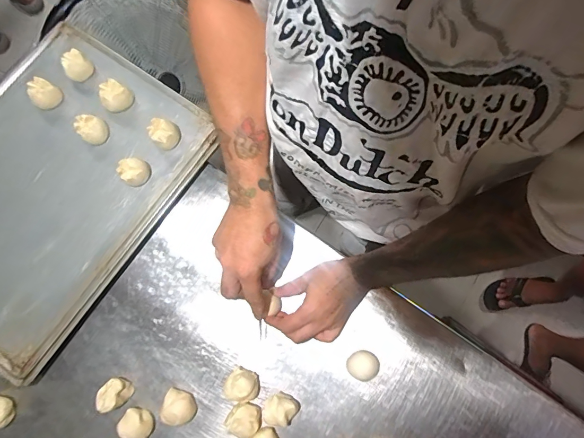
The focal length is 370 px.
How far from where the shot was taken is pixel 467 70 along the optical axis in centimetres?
20.5

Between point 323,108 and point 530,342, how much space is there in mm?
1290

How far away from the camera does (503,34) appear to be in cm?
17.4

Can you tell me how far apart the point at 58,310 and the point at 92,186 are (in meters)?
0.184

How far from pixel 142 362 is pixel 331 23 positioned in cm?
51.4

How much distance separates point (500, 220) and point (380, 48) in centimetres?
19.8

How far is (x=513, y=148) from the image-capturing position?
26.6 centimetres

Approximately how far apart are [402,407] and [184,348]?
32.1 cm

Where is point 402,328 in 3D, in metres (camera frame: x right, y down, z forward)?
(0.163, 0.161, 0.534)

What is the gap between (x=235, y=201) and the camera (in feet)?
1.502

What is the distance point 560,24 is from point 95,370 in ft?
2.110

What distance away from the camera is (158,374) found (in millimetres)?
549

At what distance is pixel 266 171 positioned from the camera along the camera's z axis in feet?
1.441

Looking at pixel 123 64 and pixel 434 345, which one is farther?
pixel 123 64

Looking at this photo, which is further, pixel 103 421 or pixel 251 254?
pixel 103 421

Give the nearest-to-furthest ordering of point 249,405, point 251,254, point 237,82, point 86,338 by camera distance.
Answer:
point 237,82
point 251,254
point 249,405
point 86,338

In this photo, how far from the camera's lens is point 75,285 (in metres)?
0.558

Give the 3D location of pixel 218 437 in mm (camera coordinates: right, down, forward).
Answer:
(-100, 304, 529)

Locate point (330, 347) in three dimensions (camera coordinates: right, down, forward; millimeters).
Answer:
(57, 187, 542)

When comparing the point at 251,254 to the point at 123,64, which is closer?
the point at 251,254

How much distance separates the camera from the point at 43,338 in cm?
54.5

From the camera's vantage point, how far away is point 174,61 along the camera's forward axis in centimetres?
118.6

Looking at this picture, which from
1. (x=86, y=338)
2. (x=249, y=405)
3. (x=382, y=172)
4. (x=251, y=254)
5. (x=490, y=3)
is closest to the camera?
(x=490, y=3)
